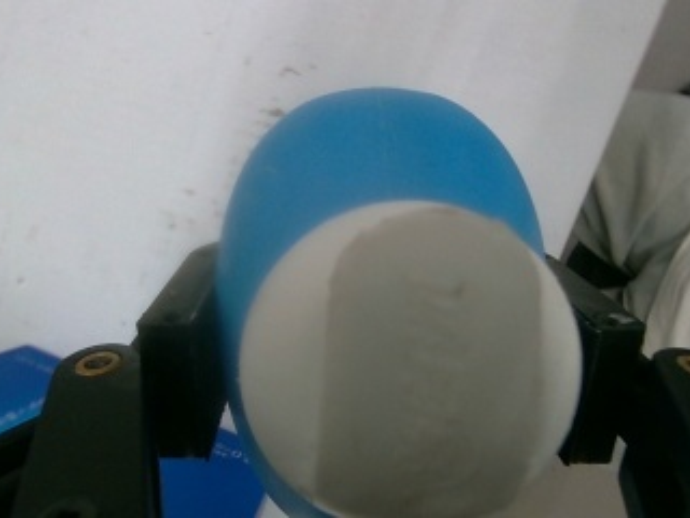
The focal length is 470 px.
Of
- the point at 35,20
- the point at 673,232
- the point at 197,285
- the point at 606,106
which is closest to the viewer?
the point at 197,285

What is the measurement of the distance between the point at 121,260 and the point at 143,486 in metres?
0.370

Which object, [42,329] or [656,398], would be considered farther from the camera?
[42,329]

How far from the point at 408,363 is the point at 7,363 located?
410 mm

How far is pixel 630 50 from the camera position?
1.127ft

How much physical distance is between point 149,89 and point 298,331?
37.2cm

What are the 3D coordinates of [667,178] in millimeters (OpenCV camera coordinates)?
(314, -79, 471)

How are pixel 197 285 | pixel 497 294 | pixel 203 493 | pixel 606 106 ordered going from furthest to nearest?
pixel 606 106 > pixel 203 493 > pixel 197 285 > pixel 497 294

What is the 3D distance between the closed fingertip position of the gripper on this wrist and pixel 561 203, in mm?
291

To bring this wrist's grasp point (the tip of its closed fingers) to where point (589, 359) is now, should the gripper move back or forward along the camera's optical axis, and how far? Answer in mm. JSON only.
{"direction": "back", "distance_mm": 35}

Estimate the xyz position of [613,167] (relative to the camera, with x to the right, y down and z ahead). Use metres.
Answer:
(0.273, -0.093, 0.490)

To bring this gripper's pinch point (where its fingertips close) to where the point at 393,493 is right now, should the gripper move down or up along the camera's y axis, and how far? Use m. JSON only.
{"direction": "down", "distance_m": 0.024}

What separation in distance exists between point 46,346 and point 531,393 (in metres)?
0.439

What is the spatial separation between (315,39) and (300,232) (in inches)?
13.12

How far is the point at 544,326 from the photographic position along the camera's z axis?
6.4cm

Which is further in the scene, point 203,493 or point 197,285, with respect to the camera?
point 203,493

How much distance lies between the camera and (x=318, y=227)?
65mm

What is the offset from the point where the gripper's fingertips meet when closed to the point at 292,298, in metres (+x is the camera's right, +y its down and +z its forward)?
(-0.010, -0.002, -0.052)

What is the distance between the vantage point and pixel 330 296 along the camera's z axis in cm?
6.1

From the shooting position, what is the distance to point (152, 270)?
1.246ft

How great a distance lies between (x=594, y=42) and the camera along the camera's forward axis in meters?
0.344

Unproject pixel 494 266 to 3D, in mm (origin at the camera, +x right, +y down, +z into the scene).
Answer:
(19, 1, 62)

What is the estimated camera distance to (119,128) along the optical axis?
1.222ft

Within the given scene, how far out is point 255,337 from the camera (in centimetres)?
6.3

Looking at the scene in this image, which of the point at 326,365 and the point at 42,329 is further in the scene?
the point at 42,329

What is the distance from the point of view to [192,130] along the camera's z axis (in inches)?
14.51

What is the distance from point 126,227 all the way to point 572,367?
380mm
